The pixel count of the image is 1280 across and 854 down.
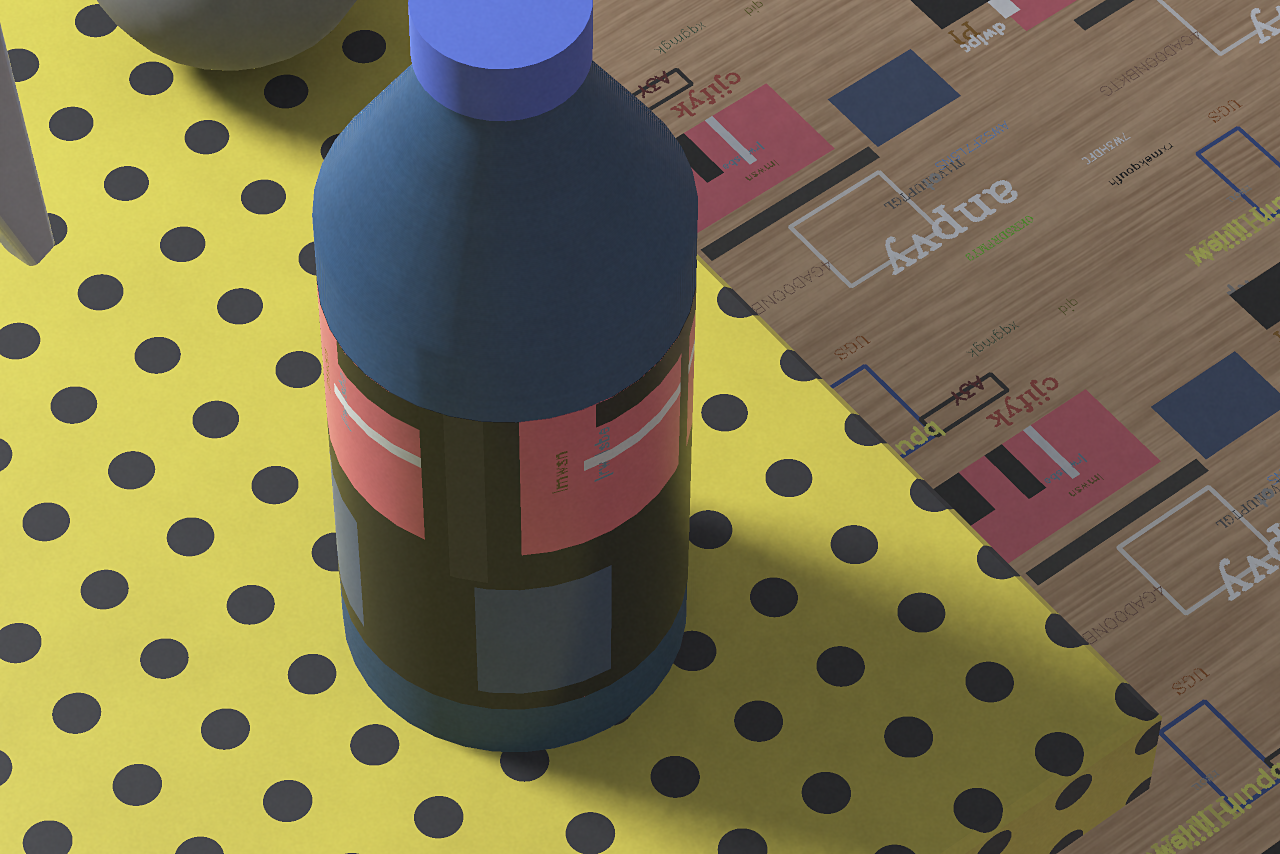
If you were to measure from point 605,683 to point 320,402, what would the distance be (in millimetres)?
97

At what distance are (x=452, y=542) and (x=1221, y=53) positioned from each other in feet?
4.006

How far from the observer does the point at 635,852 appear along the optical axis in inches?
34.43

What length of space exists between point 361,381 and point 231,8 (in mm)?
158

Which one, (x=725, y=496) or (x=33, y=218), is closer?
(x=33, y=218)

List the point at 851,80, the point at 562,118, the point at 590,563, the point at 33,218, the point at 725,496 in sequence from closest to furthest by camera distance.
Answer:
1. the point at 33,218
2. the point at 562,118
3. the point at 590,563
4. the point at 725,496
5. the point at 851,80

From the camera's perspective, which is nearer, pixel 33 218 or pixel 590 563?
pixel 33 218

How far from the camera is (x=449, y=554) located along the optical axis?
0.837 m

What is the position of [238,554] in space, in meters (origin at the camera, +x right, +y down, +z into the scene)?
(-0.078, 0.025, 0.913)

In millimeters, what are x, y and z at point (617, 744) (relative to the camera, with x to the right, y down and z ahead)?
(-4, 60, 888)

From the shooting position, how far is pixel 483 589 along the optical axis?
2.767 ft

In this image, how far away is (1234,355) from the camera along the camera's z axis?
1.913 m

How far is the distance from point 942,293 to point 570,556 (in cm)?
110.3

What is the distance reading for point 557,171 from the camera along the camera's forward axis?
777 millimetres

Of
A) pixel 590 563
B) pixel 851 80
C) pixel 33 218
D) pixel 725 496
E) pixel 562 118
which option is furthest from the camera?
pixel 851 80

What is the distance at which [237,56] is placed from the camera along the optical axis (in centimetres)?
95.8

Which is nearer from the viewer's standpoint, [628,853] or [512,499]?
[512,499]

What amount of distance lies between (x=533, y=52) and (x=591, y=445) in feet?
0.279

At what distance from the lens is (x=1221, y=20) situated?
201.9 cm

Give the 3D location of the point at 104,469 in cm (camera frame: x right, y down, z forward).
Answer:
(-10.5, 0.8, 92.5)

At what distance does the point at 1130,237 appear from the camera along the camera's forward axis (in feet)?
6.392

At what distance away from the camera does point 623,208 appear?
787 millimetres

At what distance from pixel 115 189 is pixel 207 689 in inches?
4.91
